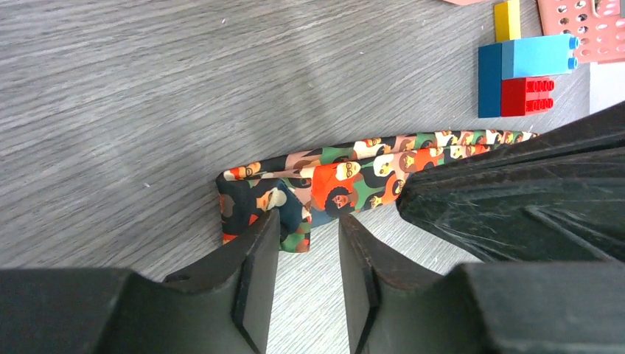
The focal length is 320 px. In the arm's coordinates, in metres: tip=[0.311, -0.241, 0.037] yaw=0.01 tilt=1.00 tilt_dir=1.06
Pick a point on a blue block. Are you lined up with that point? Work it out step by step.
Blue block: pixel (534, 55)
Spot straight below the gripper: (305, 216)
Error right in the picture ≈ 0.222 m
Error up in the picture ≈ 0.114 m
Picture right, in the arm's axes = (cos(yaw), sin(yaw)) = (cos(0.01), sin(0.01)) = (1.000, 0.010)
Picture up, in the arm's axes = (-sin(yaw), cos(yaw)) = (-0.010, 1.000)
Move = error right × picture right + error up × picture up = 0.222 × (1.000, 0.010) + 0.114 × (-0.010, 1.000) = (0.221, 0.116) m
Target = tip + move = (0.311, -0.241) + (0.221, 0.116) = (0.532, -0.125) m
Distance to move = √(0.221² + 0.116²) = 0.250 m
Lined up (within 0.02 m)? 0.250 ≥ 0.02, so no
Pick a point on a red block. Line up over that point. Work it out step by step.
Red block: pixel (526, 99)
Spot straight below the gripper: (305, 216)
Error right in the picture ≈ 0.218 m
Error up in the picture ≈ 0.078 m
Picture right, in the arm's axes = (cos(yaw), sin(yaw)) = (cos(0.01), sin(0.01)) = (1.000, 0.010)
Picture up, in the arm's axes = (-sin(yaw), cos(yaw)) = (-0.010, 1.000)
Move = error right × picture right + error up × picture up = 0.218 × (1.000, 0.010) + 0.078 × (-0.010, 1.000) = (0.217, 0.080) m
Target = tip + move = (0.311, -0.241) + (0.217, 0.080) = (0.528, -0.161) m
Distance to move = √(0.217² + 0.080²) = 0.231 m
Lined up to begin with (within 0.02 m)? 0.231 ≥ 0.02, so no
